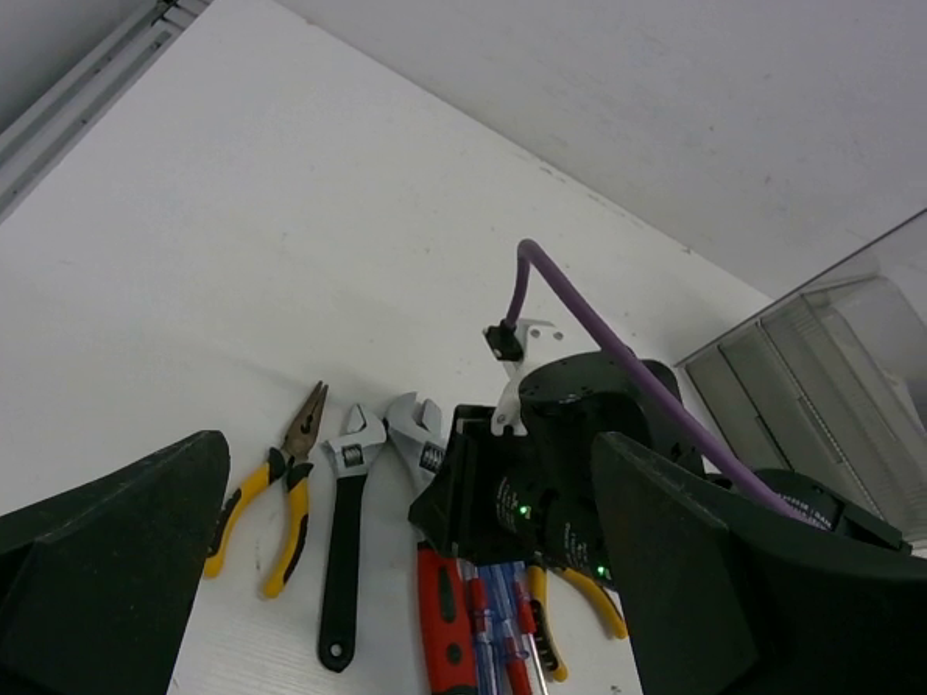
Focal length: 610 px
<question>How far to the left or right of where the gripper is pointing is the yellow-handled pliers at pixel (289, 460), in inches? Format: JSON Use signs: + is right.</question>
<answer>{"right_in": -3.8}</answer>
<question>how far till the fingertips are even with the red-handled wrench at pixel (413, 421)
Measure in inches. Format: JSON</question>
<answer>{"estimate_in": 7.8}</answer>
<question>Along the approach direction, how far is the yellow-handled pliers at pixel (289, 460) past the fingertips, in inches? Format: JSON</question>
<answer>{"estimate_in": 5.7}</answer>
